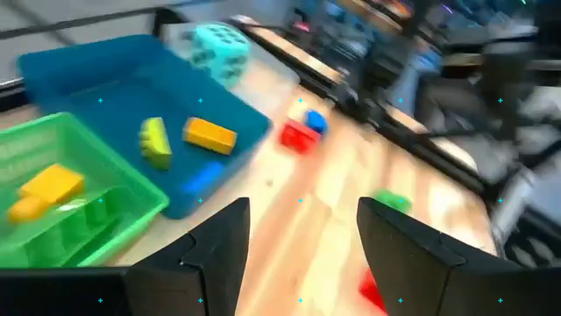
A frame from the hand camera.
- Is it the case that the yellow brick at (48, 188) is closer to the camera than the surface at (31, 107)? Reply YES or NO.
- YES
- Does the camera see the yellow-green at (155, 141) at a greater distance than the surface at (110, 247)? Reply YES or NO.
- YES
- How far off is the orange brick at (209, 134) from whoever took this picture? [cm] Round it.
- 40 centimeters
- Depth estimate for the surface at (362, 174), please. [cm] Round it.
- 53 centimeters
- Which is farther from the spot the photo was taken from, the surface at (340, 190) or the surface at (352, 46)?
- the surface at (352, 46)
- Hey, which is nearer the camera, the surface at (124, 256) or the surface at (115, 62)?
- the surface at (124, 256)
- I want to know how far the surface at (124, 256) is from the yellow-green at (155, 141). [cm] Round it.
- 13 centimeters
